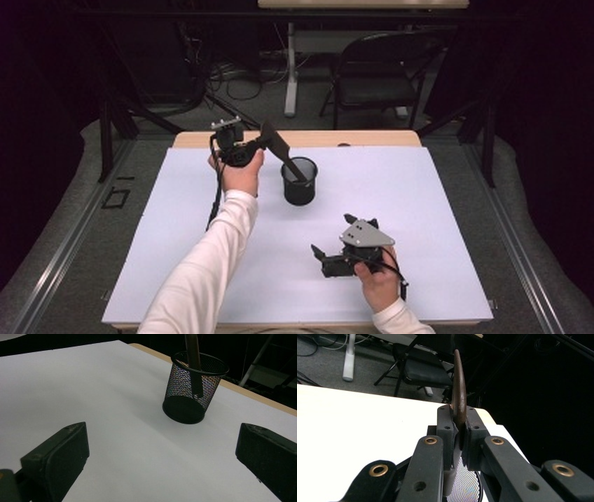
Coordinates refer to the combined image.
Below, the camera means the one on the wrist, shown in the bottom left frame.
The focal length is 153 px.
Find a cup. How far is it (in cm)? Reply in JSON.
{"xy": [190, 391], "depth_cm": 22.9}
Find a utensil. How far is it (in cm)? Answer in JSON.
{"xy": [194, 357], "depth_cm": 23.3}
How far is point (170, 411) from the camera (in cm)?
27.3
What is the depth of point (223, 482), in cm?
19.6
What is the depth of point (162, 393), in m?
0.339
